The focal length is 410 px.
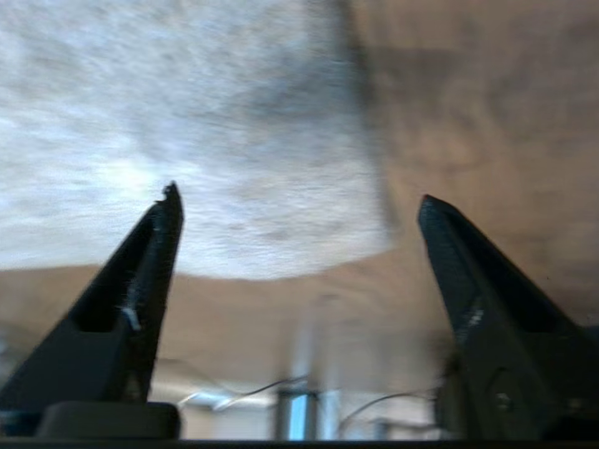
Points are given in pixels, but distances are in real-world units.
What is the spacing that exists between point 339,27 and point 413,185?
11.6cm

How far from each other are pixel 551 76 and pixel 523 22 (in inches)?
1.27

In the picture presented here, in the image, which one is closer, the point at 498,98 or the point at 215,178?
the point at 498,98

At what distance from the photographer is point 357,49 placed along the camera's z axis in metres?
0.15

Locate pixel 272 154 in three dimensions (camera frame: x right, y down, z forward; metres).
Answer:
(-0.014, -0.034, 0.196)

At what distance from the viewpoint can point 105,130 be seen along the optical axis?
0.18 meters

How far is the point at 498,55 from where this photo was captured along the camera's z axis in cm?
15.9

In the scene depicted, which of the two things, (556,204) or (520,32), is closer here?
(520,32)

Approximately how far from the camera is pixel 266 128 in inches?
7.11

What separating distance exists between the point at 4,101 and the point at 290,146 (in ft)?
0.43

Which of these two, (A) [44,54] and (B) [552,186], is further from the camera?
(B) [552,186]

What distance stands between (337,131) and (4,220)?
26.6 cm

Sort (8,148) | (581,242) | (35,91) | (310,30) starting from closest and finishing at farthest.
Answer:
(310,30) → (35,91) → (8,148) → (581,242)

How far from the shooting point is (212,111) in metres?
0.17

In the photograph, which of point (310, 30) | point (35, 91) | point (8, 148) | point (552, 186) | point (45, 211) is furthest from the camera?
point (45, 211)

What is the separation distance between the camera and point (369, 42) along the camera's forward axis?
0.15 m

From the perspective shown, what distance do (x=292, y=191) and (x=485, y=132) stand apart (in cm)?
10.0

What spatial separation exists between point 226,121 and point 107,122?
0.06m

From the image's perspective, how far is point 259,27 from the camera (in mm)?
137

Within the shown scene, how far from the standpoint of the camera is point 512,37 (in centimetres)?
15.1

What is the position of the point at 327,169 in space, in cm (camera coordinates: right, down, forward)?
(1.4, -2.8, 21.1)

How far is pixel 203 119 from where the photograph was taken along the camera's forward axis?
6.91 inches

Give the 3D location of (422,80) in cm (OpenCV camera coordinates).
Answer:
(5.0, -5.9, 17.1)
